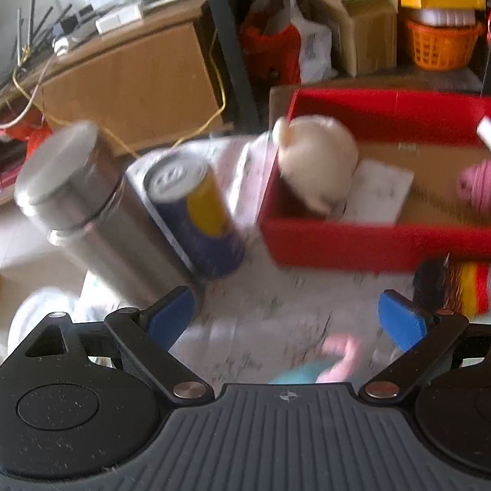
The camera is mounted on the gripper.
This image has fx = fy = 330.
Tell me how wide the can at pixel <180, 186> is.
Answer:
0.046 metres
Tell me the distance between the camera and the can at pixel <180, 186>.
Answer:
0.212 metres
